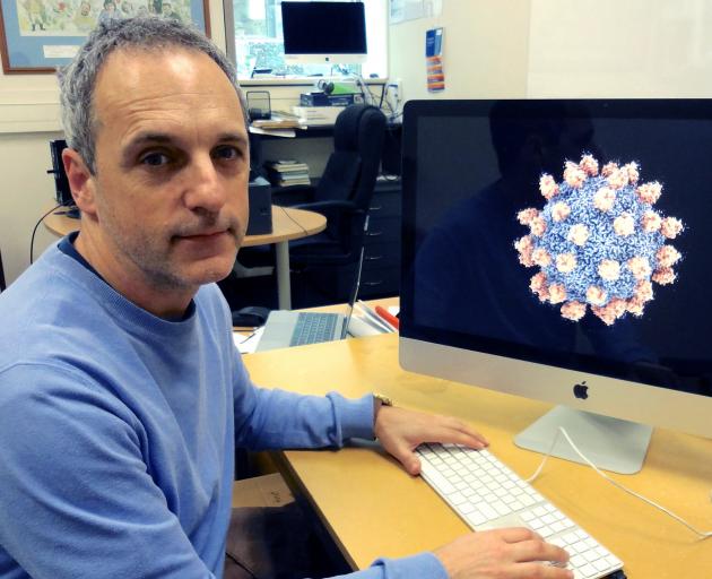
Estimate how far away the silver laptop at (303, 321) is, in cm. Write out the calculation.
Opposite edges: (255, 350), (360, 276)
Physical size: about 30.9 cm
Size in the image = sqrt((360 - 255)^2 + (350 - 276)^2) = 128 px
Focal length: about 650 px
Distance from the camera = focal length * physical size / size in the image = 650 * 30.9 / 128 = 156.9 cm
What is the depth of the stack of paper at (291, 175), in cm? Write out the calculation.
Opposite edges: (267, 174), (309, 171)
Physical size: about 26.0 cm
Size in the image = sqrt((309 - 267)^2 + (174 - 171)^2) = 42 px
Distance from the camera = focal length * physical size / size in the image = 650 * 26.0 / 42 = 402.4 cm
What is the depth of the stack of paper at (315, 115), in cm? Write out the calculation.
Opposite edges: (292, 108), (344, 109)
Physical size: about 31.6 cm
Size in the image = sqrt((344 - 292)^2 + (109 - 108)^2) = 52 px
Distance from the camera = focal length * physical size / size in the image = 650 * 31.6 / 52 = 395.0 cm
